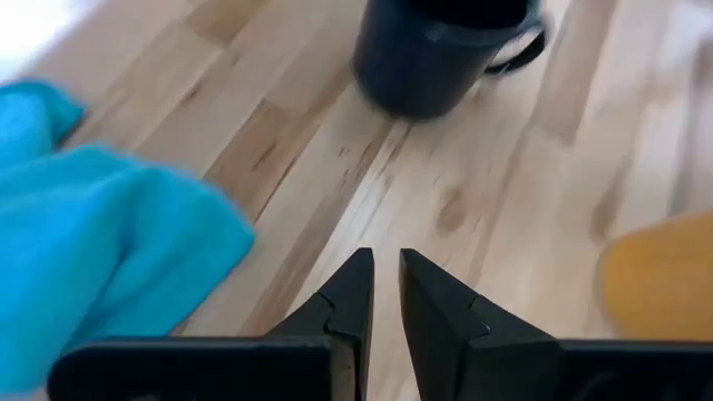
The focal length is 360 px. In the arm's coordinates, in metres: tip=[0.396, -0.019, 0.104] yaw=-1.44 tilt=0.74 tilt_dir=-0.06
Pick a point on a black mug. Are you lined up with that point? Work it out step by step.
Black mug: pixel (433, 56)
Where the gripper would land, going straight down: (343, 305)
Error right in the picture ≈ 0.040 m
Error up in the picture ≈ 0.131 m
Picture right, in the arm's axes = (cos(yaw), sin(yaw)) = (cos(-1.44), sin(-1.44)) = (0.130, -0.991)
Picture up, in the arm's axes = (-sin(yaw), cos(yaw)) = (0.991, 0.130)
Move = error right × picture right + error up × picture up = 0.040 × (0.130, -0.991) + 0.131 × (0.991, 0.130) = (0.135, -0.023) m
Goal = tip + move = (0.396, -0.019) + (0.135, -0.023) = (0.531, -0.042) m
Length of the move = √(0.135² + (-0.023)²) = 0.137 m
Lined up (within 0.02 m)? 0.137 ≥ 0.02, so no
